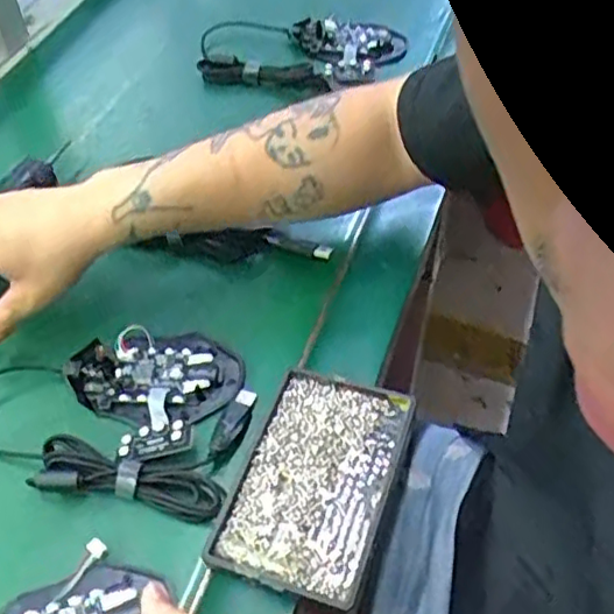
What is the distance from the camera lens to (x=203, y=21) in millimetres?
1135

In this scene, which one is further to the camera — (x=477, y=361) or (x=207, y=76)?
(x=477, y=361)

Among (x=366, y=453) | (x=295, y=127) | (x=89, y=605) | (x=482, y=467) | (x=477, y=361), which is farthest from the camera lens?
(x=477, y=361)

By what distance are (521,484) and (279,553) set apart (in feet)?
0.463

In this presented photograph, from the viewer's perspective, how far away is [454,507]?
56.7 cm

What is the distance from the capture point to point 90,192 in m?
0.474

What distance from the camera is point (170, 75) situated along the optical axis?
3.305ft

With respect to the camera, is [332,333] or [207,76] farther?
[207,76]

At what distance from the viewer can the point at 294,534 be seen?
1.339 feet

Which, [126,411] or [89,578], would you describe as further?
[126,411]

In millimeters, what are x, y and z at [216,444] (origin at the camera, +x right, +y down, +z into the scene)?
(-59, 89, 452)

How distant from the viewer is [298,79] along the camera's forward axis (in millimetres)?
716

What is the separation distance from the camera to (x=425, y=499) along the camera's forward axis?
0.597 m

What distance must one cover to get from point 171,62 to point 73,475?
0.736 meters

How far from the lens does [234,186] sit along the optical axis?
0.492 metres

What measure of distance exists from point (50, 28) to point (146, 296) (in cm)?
48.6

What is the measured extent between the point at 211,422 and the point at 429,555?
0.213m

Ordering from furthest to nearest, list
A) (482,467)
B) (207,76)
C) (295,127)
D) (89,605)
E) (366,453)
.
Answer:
(207,76) → (482,467) → (295,127) → (366,453) → (89,605)

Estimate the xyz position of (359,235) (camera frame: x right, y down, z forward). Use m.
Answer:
(0.044, -0.059, 0.588)

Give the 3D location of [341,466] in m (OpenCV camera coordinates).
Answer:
(0.022, 0.099, 0.434)

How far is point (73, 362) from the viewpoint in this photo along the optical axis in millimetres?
492

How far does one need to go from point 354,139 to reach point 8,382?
29.3 cm

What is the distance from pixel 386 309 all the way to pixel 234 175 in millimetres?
147
